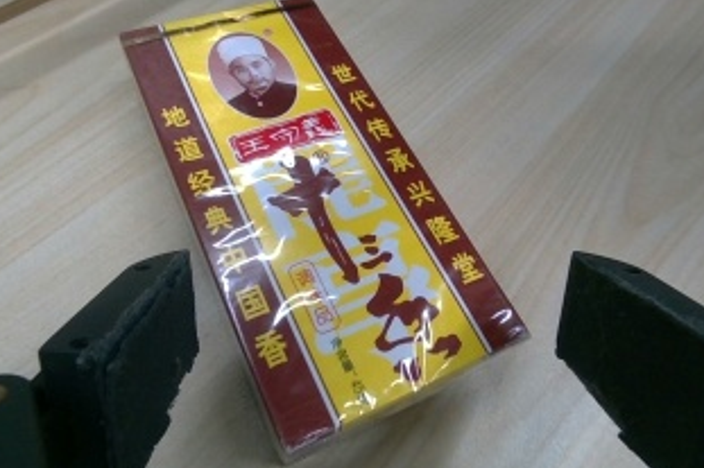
(1) Estimate the box at pixel (365, 301)'s real width, not how big it looks in the image. Use mm. A rough figure will do. Just the number.
Solution: 57
(2) Out of the white cap at pixel (241, 46) and the box at pixel (365, 301), which one is the farther away?
Solution: white cap
